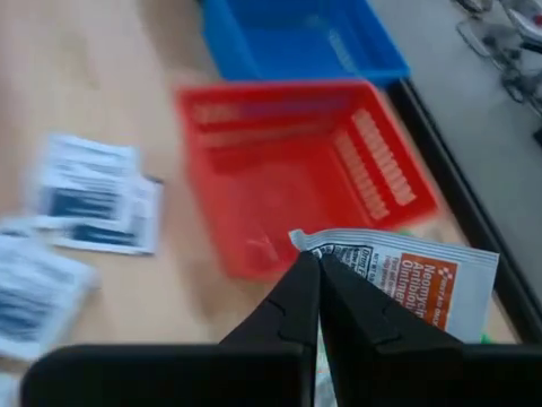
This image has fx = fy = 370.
[request] Need the closer of the orange-print packet located at x=419, y=277 and the red basket located at x=304, y=170 to the camera.
[reply] the orange-print packet
[request] At what distance from the camera does pixel x=98, y=300 appear?
[reply] 194mm
[request] Calculate the distance from pixel x=531, y=104 to the red basket located at x=304, y=170.
[reply] 2979mm
[request] From the camera's point of view, is pixel x=444, y=138 or pixel x=218, y=365 farther away?
[reply] pixel x=444, y=138
[request] Find the distance between the orange-print packet located at x=419, y=277 and pixel x=444, y=138.
[reply] 261mm
[request] what depth is pixel x=531, y=104 at
[reply] 2536mm
[request] what is distance of pixel x=451, y=161 to the camera
[reply] 332mm
